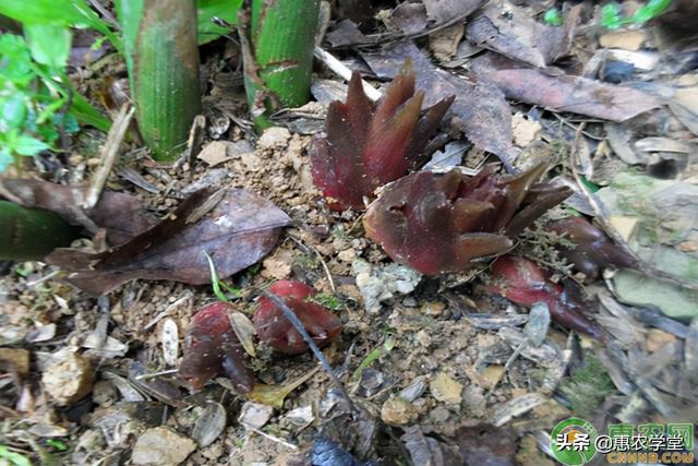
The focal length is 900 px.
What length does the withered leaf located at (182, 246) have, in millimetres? 80 mm
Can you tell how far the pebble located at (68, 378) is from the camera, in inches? 12 in
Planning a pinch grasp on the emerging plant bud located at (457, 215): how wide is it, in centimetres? 3 cm
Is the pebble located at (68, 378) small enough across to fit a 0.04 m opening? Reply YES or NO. YES
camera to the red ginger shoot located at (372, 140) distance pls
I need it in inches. 12 in
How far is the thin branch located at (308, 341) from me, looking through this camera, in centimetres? 29 cm
